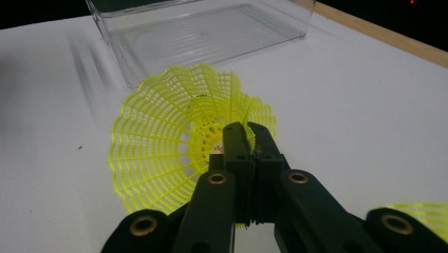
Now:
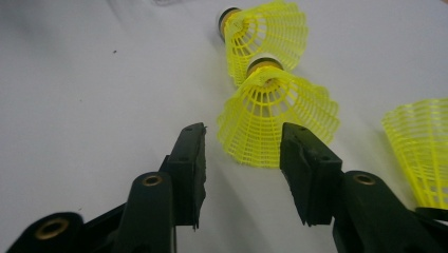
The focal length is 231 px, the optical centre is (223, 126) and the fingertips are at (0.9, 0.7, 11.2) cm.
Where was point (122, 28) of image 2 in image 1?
[92, 122]
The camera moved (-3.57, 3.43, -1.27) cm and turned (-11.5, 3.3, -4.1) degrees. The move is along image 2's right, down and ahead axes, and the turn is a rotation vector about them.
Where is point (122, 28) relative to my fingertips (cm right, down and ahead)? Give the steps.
In image 1: (92, 122)
Lens distortion: small
Corrected for the turn = (92, 122) rotated by (11.5, -3.3, 4.1) degrees = (72, 63)
Parallax in x = 72 - 122 = -50 px
Pixels from centre = 72 - 223 = -151 px
Depth = (focal length * move right - pixels from centre * move ahead) / parallax = (231 * (-3.57) - (-151) * (-1.27)) / (-50) = (-824.67 - 191.77) / (-50) = -1016.44 / (-50) = 20.3 cm
Right of the camera ~ -9.1 cm
Down from the camera ~ -8.7 cm
Offset = (right, down, depth) - fingertips = (-9.1, -8.7, 20.3) - (0.9, 0.7, 11.2) = (-10.0, -9.4, 9.1) cm
Is that point where the fingertips would close? no
